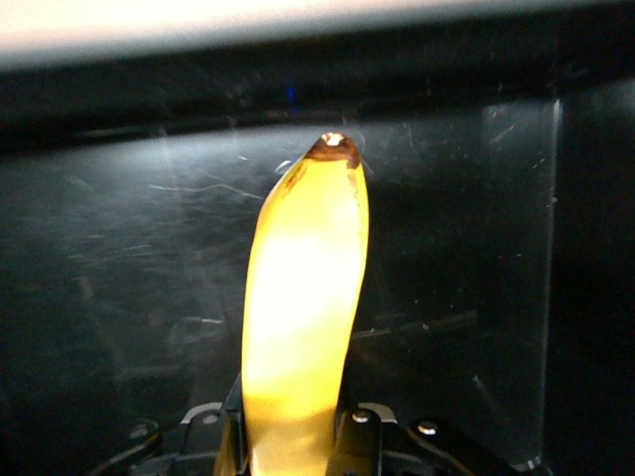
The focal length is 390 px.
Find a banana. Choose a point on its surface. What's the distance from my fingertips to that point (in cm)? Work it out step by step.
Where the fingertips would meet: at (296, 387), depth ≈ 16.4 cm
Banana: at (308, 260), depth ≈ 10.9 cm
Forward = object depth − fingertip depth = 10.9 − 16.4 = -5.5 cm
Right of the fingertips ≈ 0.7 cm
Down from the fingertips ≈ -5.7 cm
Straight-line distance = √(forward² + right² + down²) = √((-5.5)² + 0.7² + (-5.7)²) = 8.0 cm
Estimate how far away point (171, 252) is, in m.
0.188
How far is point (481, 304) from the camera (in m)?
0.200
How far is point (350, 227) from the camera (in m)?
0.110
